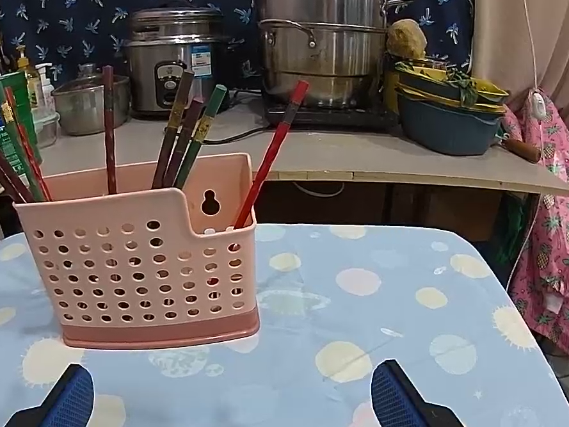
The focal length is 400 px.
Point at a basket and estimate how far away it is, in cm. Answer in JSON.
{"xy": [136, 269], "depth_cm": 29.9}
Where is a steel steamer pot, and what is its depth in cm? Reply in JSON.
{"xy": [321, 9], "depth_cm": 61.6}
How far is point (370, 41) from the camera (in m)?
0.668
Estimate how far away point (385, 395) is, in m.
0.104
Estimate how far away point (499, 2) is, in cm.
70.5
